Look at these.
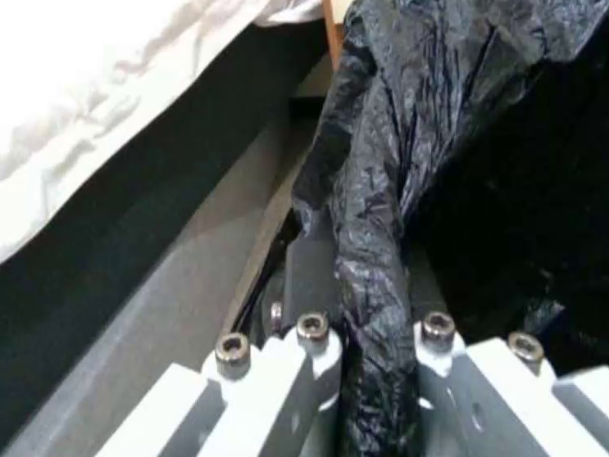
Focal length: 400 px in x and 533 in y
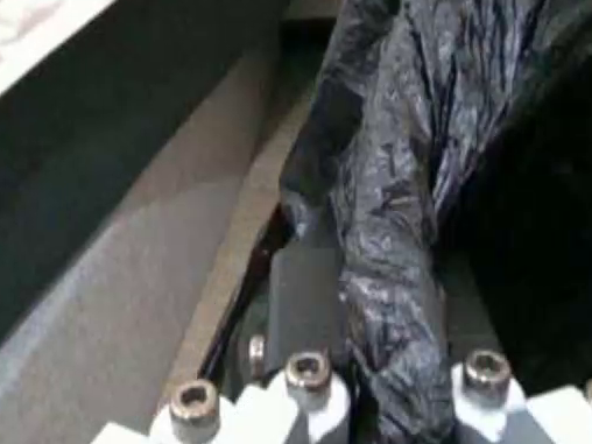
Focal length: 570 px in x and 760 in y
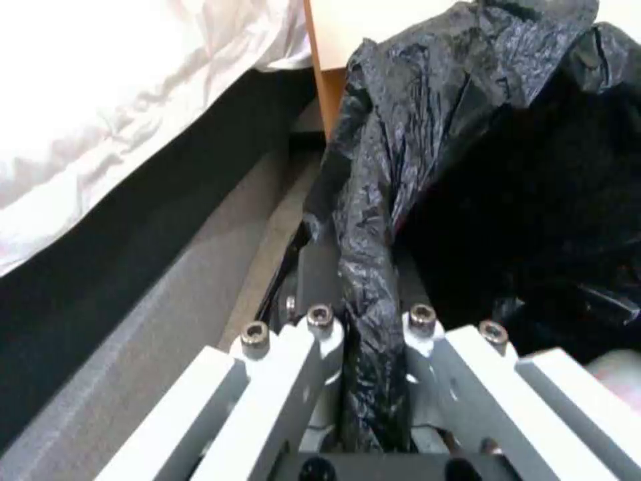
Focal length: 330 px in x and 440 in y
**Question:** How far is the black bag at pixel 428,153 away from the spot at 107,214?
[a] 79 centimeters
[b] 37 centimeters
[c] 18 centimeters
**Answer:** b

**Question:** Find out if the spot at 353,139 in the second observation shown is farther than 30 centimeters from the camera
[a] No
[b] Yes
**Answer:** a

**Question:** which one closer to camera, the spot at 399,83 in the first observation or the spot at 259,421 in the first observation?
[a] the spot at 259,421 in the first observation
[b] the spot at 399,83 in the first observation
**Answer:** a

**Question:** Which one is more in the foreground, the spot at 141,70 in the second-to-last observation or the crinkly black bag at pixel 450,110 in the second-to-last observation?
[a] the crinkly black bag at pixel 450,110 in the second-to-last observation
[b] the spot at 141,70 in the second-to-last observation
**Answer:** a

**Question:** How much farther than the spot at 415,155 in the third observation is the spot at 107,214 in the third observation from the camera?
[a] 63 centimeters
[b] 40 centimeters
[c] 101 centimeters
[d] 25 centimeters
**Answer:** d

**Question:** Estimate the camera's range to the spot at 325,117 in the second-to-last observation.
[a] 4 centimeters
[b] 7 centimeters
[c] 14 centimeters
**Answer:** c

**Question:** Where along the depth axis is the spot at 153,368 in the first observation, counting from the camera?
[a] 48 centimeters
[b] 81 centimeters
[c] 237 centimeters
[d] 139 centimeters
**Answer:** a

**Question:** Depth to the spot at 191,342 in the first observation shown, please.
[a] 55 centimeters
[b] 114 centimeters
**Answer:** a

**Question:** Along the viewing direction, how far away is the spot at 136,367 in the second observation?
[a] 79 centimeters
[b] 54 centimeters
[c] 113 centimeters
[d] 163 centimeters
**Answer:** b

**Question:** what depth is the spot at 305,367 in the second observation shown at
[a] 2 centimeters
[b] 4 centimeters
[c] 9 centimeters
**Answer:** c

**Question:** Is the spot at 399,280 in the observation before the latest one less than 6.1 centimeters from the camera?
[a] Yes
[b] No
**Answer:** b

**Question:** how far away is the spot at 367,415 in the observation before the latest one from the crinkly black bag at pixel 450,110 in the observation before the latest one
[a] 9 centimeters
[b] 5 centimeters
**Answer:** b

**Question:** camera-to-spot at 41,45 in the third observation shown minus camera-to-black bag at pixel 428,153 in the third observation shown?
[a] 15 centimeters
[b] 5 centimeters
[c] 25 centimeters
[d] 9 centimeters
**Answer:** a

